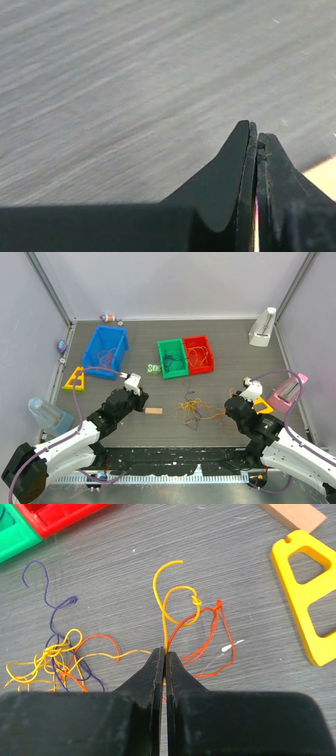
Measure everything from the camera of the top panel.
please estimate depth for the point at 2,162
Roughly 0.243 m.
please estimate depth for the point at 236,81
Roughly 0.249 m.
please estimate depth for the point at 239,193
Roughly 0.090 m.
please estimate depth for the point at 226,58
Roughly 0.252 m.
